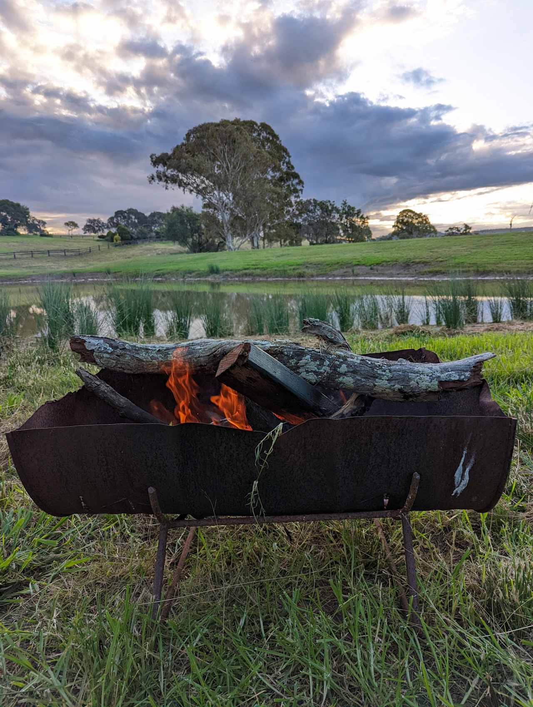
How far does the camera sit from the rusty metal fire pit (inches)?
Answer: 33.2
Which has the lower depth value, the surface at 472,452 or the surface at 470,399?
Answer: surface at 472,452
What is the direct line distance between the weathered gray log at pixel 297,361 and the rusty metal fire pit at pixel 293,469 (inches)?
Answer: 8.5
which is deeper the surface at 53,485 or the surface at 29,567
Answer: surface at 29,567
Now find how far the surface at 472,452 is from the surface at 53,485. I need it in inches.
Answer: 29.7
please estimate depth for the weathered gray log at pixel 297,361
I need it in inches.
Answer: 37.1
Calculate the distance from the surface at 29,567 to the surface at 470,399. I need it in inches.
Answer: 39.2
